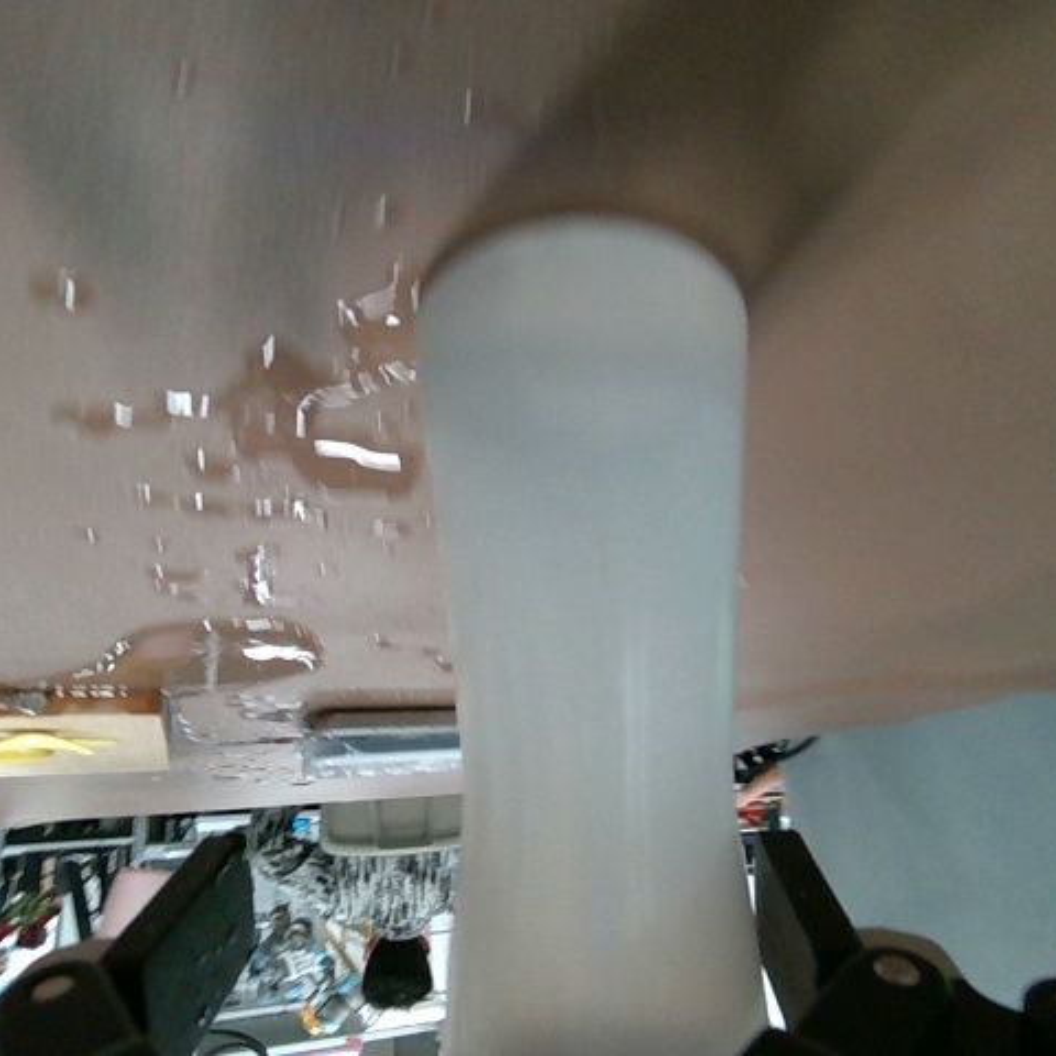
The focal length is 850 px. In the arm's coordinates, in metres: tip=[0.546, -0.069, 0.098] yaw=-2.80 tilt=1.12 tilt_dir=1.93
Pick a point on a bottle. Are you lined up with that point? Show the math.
Bottle: at (590, 661)
Spot straight below the gripper: (489, 355)
Error right in the picture ≈ 0.018 m
Error up in the picture ≈ 0.024 m (as if seen from straight overhead; perspective puts the point's pixel below the landing spot)
Picture right, in the arm's axes = (cos(yaw), sin(yaw)) = (cos(-2.80), sin(-2.80)) = (-0.942, -0.335)
Picture up, in the arm's axes = (-sin(yaw), cos(yaw)) = (0.335, -0.942)
Move = error right * picture right + error up * picture up = 0.018 * (-0.942, -0.335) + 0.024 * (0.335, -0.942) = (-0.009, -0.029) m
New position = tip + move = (0.546, -0.069) + (-0.009, -0.029) = (0.537, -0.098) m
Distance to move = sqrt((-0.009)^2 + (-0.029)^2) = 0.030 m
Lined up (within 0.02 m)? 0.030 >= 0.02, so no
